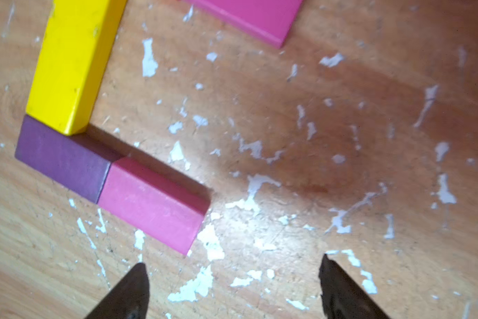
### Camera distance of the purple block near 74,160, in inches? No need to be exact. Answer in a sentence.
From the viewpoint of this photo, the purple block near 74,160 is 5 in away.

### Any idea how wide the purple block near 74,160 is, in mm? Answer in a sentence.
From the image, the width of the purple block near 74,160 is estimated at 29 mm.

